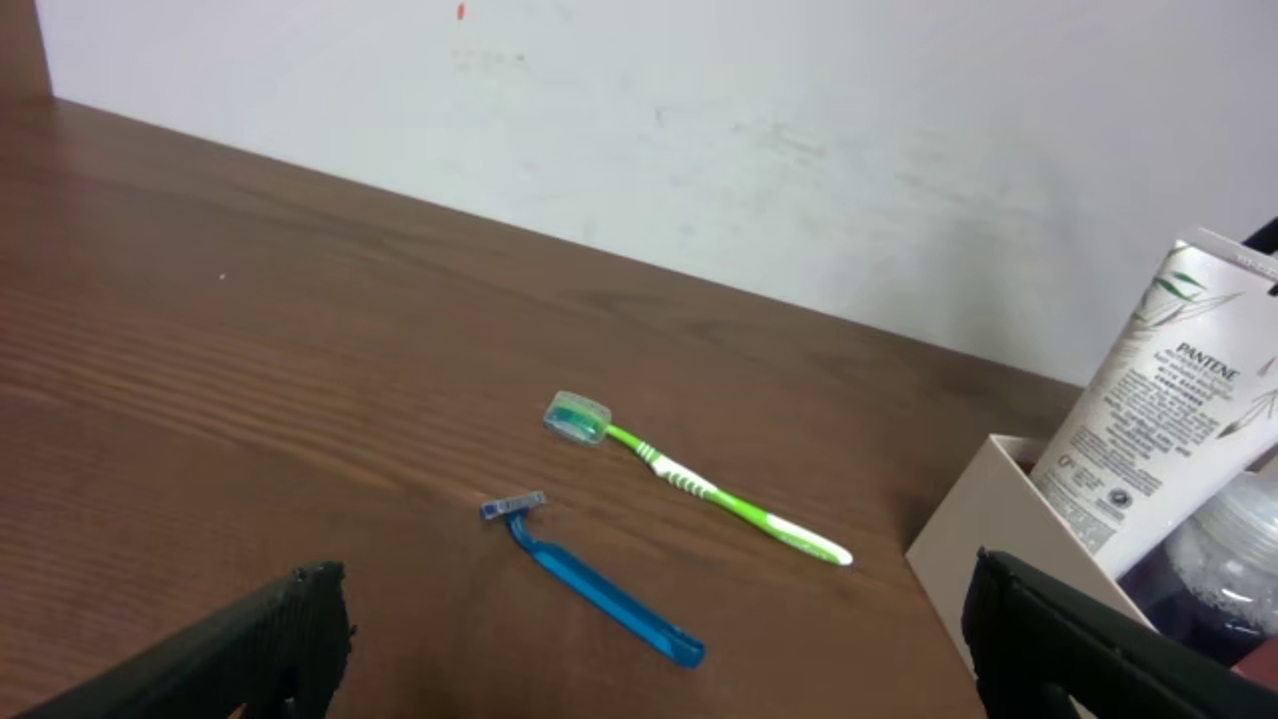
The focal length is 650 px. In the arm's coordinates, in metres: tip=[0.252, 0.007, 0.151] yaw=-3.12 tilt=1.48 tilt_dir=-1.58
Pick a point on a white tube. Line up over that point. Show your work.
White tube: at (1169, 428)
Spot straight below the gripper: below the picture
Error right in the picture ~ 0.208 m
Error up in the picture ~ 0.128 m
Picture right, in the arm's axes = (cos(yaw), sin(yaw)) = (cos(-3.12), sin(-3.12)) = (-1.000, -0.022)
Picture up, in the arm's axes = (-sin(yaw), cos(yaw)) = (0.022, -1.000)
Move = error right * picture right + error up * picture up = 0.208 * (-1.000, -0.022) + 0.128 * (0.022, -1.000) = (-0.205, -0.133) m
Target = tip + move = (0.252, 0.007) + (-0.205, -0.133) = (0.047, -0.126) m
Length of the move = sqrt((-0.205)**2 + (-0.133)**2) = 0.244 m
Lined up already (within 0.02 m)? 0.244 >= 0.02, so no
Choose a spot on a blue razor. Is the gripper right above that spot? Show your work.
Blue razor: at (659, 632)
Spot straight below the gripper: below the picture
Error right in the picture ~ 0.055 m
Error up in the picture ~ 0.112 m
Picture right, in the arm's axes = (cos(yaw), sin(yaw)) = (cos(-3.12), sin(-3.12)) = (-1.000, -0.022)
Picture up, in the arm's axes = (-sin(yaw), cos(yaw)) = (0.022, -1.000)
Move = error right * picture right + error up * picture up = 0.055 * (-1.000, -0.022) + 0.112 * (0.022, -1.000) = (-0.053, -0.113) m
Target = tip + move = (0.252, 0.007) + (-0.053, -0.113) = (0.199, -0.106) m
Length of the move = sqrt((-0.053)**2 + (-0.113)**2) = 0.125 m
Lined up (within 0.02 m)? 0.125 >= 0.02, so no
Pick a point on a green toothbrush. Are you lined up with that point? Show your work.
Green toothbrush: at (580, 418)
Spot straight below the gripper: below the picture
Error right in the picture ~ 0.007 m
Error up in the picture ~ 0.238 m
Picture right, in the arm's axes = (cos(yaw), sin(yaw)) = (cos(-3.12), sin(-3.12)) = (-1.000, -0.022)
Picture up, in the arm's axes = (-sin(yaw), cos(yaw)) = (0.022, -1.000)
Move = error right * picture right + error up * picture up = 0.007 * (-1.000, -0.022) + 0.238 * (0.022, -1.000) = (-0.002, -0.238) m
Target = tip + move = (0.252, 0.007) + (-0.002, -0.238) = (0.250, -0.231) m
Length of the move = sqrt((-0.002)**2 + (-0.238)**2) = 0.238 m
Lined up (within 0.02 m)? 0.238 >= 0.02, so no
